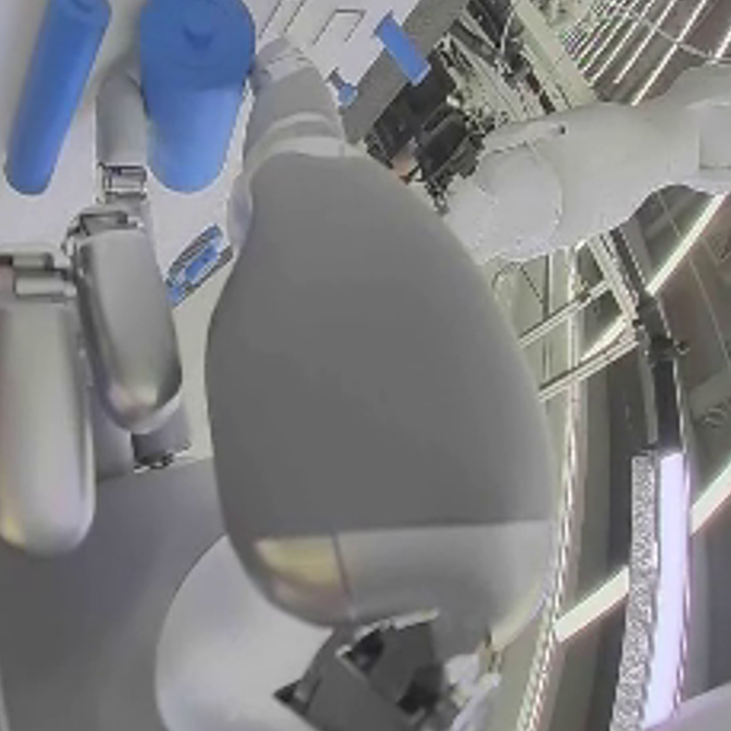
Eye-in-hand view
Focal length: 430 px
The depth of the spot at pixel (84, 55) is 6.6 cm.
In terms of distance to the camera, between the thinner blue rod seen at (52, 84) and the spot at pixel (585, 142) the larger belongs to the spot at pixel (585, 142).
The camera is separated from the spot at pixel (14, 90) by 7.1 cm.
The distance from the thinner blue rod seen at (52, 84) to the spot at pixel (138, 14) is 3.8 cm.
